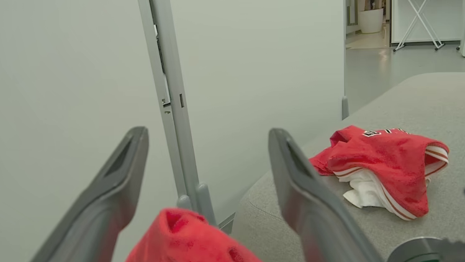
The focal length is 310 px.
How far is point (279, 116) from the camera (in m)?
1.076
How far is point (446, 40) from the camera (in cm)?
338.5
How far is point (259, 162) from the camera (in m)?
1.024
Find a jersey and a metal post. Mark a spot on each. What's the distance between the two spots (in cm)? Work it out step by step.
Jersey: pixel (384, 165), depth ≈ 43.8 cm
Metal post: pixel (167, 68), depth ≈ 73.2 cm
Difference across the image ≈ 39.4 cm
Depth difference = 73.2 - 43.8 = 29.4 cm
Straight-line distance = √(difference across the image² + depth difference²) = √(39.4² + 29.4²) = 49.2 cm
